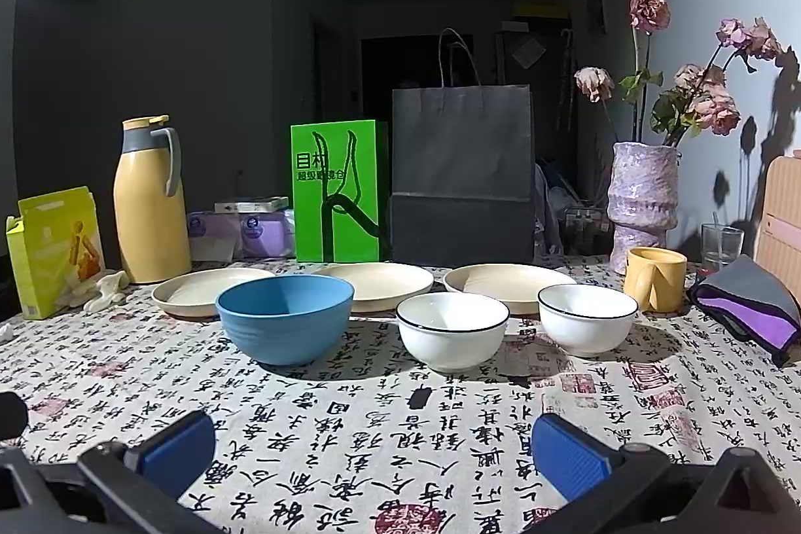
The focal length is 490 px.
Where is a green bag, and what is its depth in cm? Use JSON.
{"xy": [339, 164], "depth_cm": 90.2}
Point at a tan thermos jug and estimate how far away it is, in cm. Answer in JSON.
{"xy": [150, 199], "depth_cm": 81.7}
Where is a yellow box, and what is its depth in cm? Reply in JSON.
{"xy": [55, 241], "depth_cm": 71.1}
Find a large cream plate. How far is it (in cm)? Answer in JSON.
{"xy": [517, 285], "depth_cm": 75.4}
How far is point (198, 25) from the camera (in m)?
2.90
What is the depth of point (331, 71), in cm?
418.0
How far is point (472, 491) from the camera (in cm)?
31.6
